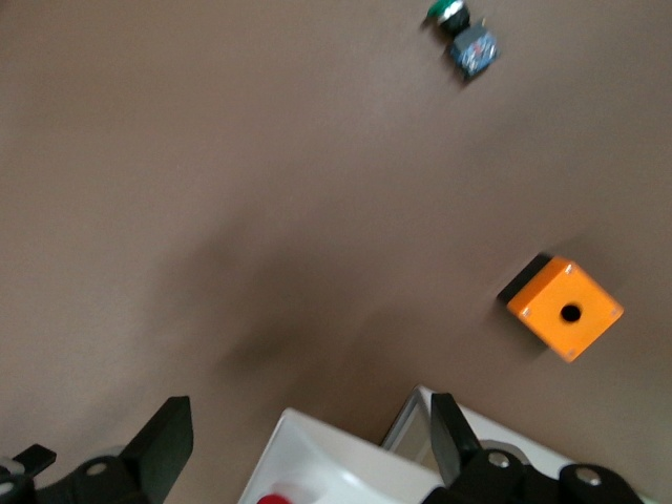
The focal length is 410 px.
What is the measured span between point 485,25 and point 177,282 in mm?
436

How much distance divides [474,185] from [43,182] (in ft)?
1.585

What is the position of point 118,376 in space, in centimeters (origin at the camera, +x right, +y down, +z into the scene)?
(-27.2, 15.2, 49.8)

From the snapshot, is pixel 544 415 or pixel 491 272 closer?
pixel 491 272

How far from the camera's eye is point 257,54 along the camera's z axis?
0.425 m

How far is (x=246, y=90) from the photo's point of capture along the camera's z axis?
0.432 metres

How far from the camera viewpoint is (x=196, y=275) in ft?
1.547

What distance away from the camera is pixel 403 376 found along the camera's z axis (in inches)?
19.18

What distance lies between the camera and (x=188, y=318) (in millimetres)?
482

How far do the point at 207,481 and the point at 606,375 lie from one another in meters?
0.514

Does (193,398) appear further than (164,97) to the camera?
Yes

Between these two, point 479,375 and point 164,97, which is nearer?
point 164,97

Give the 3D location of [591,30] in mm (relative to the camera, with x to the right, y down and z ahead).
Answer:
(258, -227, 410)

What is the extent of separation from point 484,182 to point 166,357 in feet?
1.392

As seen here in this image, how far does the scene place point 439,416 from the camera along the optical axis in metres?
0.133

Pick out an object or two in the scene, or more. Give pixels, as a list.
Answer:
- red cap (275, 498)

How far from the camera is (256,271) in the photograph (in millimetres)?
469

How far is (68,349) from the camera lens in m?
0.493
